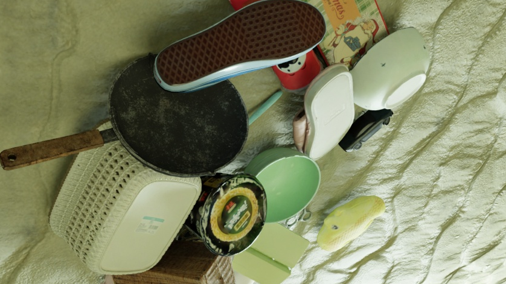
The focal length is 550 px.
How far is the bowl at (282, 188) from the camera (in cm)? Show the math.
Opposite edges: (243, 171), (320, 171)
True span across the view: about 13.9 cm
Apparent span = 320 - 243 = 77 px
Distance = focal length * true span / apparent span = 550 * 13.9 / 77 = 99.3 cm
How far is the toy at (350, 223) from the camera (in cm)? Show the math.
Opposite edges: (317, 243), (382, 199)
True span across the view: about 17.0 cm
Apparent span = sqrt((382 - 317)^2 + (243 - 199)^2) = 78 px
Distance = focal length * true span / apparent span = 550 * 17.0 / 78 = 119.9 cm
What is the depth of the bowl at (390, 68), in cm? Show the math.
Opposite edges: (393, 32), (393, 109)
True span across the view: about 12.9 cm
Apparent span = 109 - 32 = 77 px
Distance = focal length * true span / apparent span = 550 * 12.9 / 77 = 92.1 cm
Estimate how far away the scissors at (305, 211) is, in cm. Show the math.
Opposite edges: (319, 171), (285, 226)
True span across the view: about 13.1 cm
Apparent span = sqrt((319 - 285)^2 + (226 - 171)^2) = 65 px
Distance = focal length * true span / apparent span = 550 * 13.1 / 65 = 110.8 cm
